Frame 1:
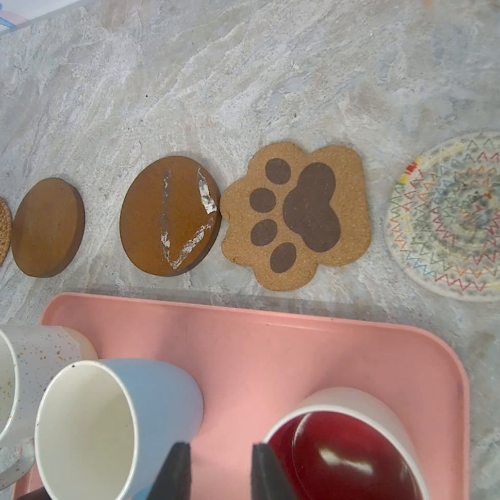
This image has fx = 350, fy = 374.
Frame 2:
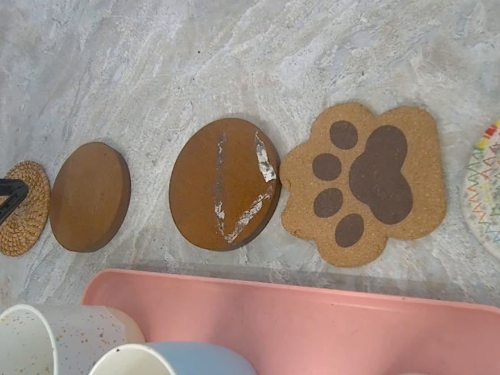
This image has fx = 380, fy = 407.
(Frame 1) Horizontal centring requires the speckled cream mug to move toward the right.
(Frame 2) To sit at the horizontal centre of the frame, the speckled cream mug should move right.
